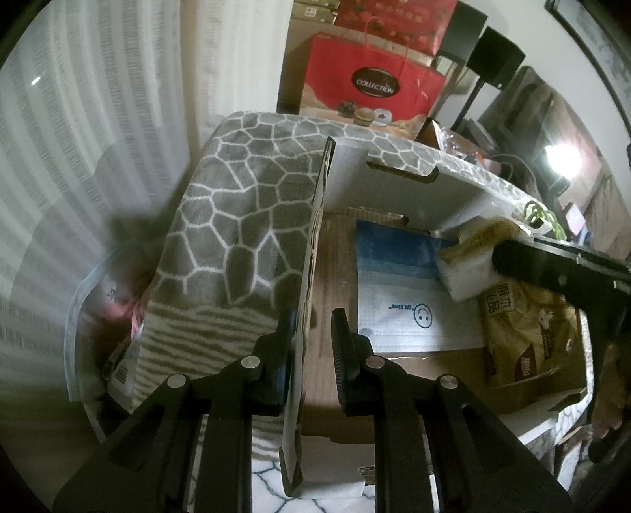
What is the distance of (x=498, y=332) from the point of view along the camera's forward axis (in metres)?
0.136

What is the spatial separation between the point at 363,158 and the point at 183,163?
0.287m

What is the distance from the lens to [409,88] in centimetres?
45.2

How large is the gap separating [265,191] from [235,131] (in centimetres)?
9.6

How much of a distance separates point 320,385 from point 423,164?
25.6 centimetres

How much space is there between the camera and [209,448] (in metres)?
0.041

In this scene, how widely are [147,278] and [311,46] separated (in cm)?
58.7

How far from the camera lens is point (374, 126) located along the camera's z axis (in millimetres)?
566

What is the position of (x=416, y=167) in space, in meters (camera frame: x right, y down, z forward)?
(0.117, -0.099, 0.248)

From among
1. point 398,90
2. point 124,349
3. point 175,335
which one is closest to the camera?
point 175,335

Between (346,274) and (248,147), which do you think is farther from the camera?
(248,147)

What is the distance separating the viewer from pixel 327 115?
1.796 ft

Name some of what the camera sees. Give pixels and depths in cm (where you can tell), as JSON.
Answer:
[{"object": "plastic bag", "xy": [102, 315]}, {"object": "open cardboard box", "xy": [327, 284], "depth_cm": 15.6}, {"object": "red gift bag", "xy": [370, 83], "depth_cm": 45.3}, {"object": "brown snack bag", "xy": [528, 331]}]

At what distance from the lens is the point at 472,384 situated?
0.435 ft

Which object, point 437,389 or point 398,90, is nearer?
point 437,389

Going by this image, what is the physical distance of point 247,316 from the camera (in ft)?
0.468

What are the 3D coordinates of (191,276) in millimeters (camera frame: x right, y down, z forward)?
(-82, 15, 148)

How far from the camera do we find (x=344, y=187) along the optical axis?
16.6 centimetres
